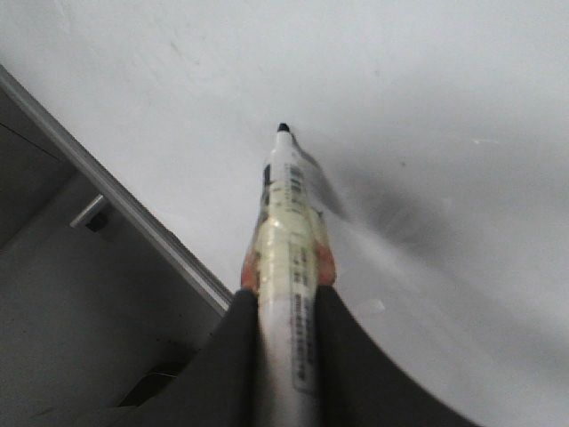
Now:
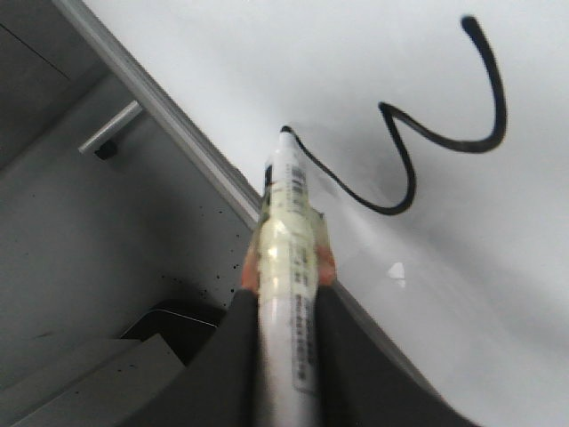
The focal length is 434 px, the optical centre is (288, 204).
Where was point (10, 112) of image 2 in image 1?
[5, 196]
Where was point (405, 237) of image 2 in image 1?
hidden
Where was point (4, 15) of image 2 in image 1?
out of view
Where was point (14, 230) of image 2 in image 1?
[12, 309]
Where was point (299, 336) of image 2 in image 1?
moved
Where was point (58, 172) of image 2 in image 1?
[52, 247]
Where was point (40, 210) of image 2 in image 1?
[36, 286]
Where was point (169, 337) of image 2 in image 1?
hidden
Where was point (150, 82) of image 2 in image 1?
[93, 167]
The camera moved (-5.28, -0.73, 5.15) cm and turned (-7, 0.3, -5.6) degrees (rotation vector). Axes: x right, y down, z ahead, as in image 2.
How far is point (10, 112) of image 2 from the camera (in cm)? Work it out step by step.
Match in image 1: (5, 196)
Lens distortion: small
Without the rotation = (5, 196) rotated by (7, -0.3, 5.6) degrees = (3, 114)
Disparity in x = 3 - 10 = -7 px, too small to triangulate
Depth by eye ≈ 109.0 cm
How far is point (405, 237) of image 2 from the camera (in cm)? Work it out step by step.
Match in image 1: hidden, so can't triangulate
Depth by eye ≈ 16.0 cm
